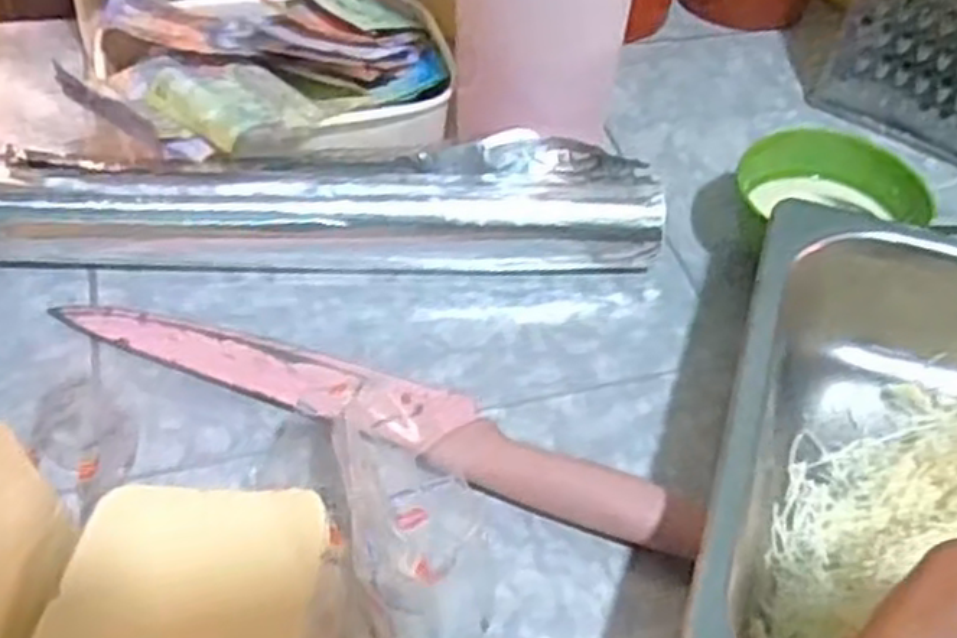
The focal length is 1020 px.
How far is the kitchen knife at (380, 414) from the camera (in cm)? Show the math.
Opposite edges: (65, 306), (694, 555)
Real size across the line of sight ~ 27.6 cm
Size in pixels = sqrt((694 - 65)**2 + (555 - 306)**2) = 676 px
Depth = focal length * real size / size in pixels = 1020 * 27.6 / 676 = 41.6 cm
